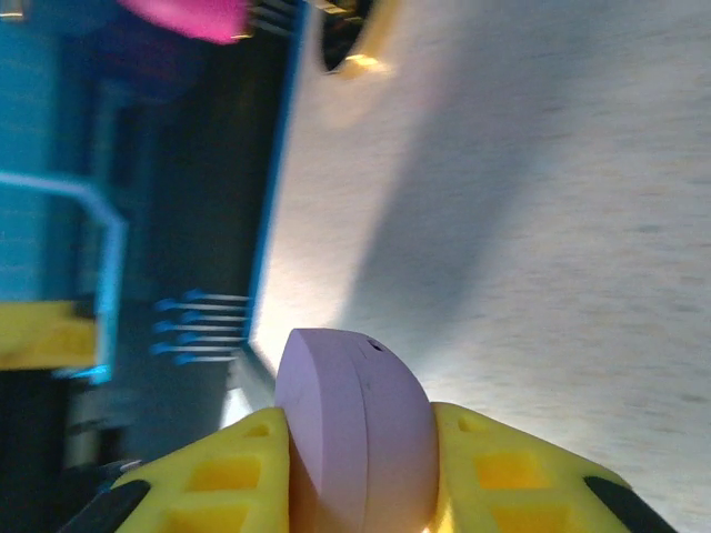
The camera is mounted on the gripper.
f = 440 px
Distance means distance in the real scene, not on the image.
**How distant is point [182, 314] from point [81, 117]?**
~31.4 cm

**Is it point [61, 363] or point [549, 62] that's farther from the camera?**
Point [549, 62]

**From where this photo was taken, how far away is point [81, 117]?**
~57.5 cm

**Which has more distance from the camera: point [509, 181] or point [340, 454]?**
Point [509, 181]

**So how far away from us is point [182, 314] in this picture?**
~69.6 cm

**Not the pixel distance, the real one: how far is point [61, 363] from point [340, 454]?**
~14.6 cm

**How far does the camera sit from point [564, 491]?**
~6.2 cm

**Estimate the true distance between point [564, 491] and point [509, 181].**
~23.5 cm

